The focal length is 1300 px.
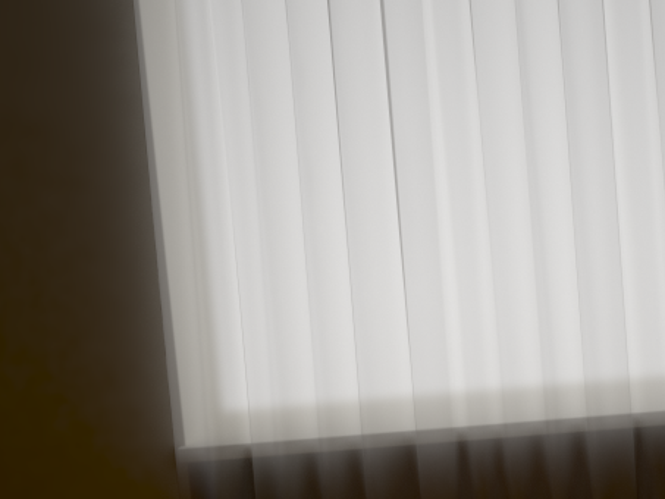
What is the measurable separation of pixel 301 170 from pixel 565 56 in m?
0.71

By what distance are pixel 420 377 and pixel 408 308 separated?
0.18 meters

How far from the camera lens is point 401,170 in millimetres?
3205

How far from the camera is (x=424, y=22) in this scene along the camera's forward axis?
3213 millimetres

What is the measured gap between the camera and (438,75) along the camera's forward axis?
321cm

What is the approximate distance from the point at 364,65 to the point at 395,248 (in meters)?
0.46

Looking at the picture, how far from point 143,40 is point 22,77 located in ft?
1.17

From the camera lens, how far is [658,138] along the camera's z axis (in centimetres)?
315

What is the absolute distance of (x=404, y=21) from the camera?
318cm

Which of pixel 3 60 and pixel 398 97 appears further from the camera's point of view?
pixel 3 60

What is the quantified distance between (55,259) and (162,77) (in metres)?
0.56

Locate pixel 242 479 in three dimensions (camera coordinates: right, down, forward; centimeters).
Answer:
(-23, 59, 337)

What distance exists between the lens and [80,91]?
3406mm

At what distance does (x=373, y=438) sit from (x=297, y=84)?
902 millimetres

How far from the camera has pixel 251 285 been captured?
3.29 meters

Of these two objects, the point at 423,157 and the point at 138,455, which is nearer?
the point at 423,157

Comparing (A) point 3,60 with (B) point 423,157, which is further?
(A) point 3,60

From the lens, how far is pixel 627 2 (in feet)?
10.2

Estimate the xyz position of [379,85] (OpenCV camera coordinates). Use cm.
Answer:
(12, -41, 324)

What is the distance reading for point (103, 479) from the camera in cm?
348

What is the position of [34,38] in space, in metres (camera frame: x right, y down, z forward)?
(-0.76, -0.54, 3.41)
